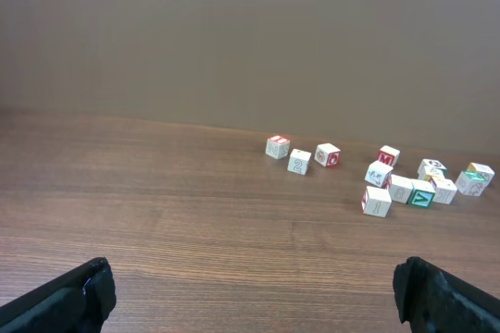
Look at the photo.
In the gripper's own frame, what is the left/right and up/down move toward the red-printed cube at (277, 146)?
3.1 centimeters right, 12.6 centimeters down
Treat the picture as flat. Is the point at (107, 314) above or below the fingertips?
below
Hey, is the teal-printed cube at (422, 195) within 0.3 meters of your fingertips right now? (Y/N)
N
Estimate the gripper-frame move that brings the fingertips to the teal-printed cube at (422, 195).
24.3 centimeters right, 16.2 centimeters down, 31.0 centimeters forward
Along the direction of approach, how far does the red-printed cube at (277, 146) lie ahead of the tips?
about 41.5 centimeters
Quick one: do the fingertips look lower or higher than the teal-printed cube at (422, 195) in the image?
lower
